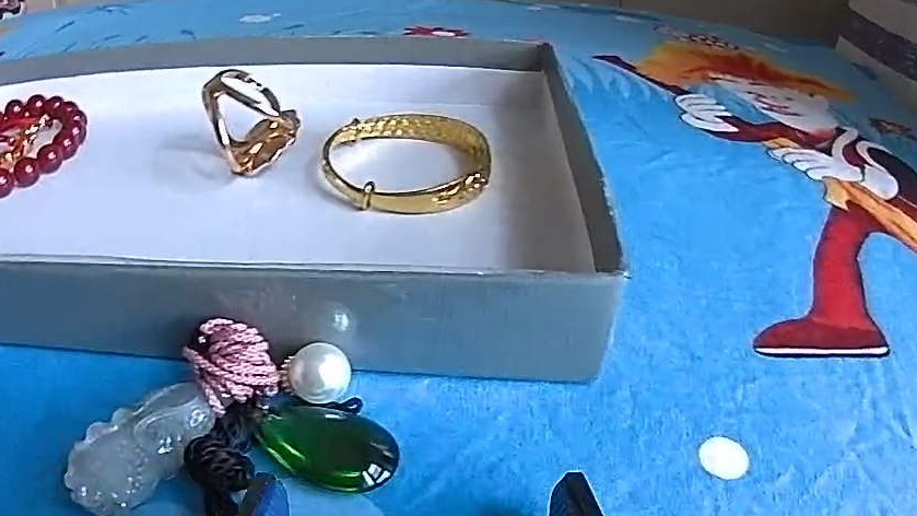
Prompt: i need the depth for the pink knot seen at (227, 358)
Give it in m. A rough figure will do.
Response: 0.14

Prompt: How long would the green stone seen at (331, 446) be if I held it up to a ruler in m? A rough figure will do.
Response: 0.03

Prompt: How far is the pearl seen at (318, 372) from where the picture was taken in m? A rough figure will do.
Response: 0.15

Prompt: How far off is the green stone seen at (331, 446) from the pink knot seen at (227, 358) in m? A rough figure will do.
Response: 0.03

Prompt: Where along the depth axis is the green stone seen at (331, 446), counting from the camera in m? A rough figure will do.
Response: 0.14

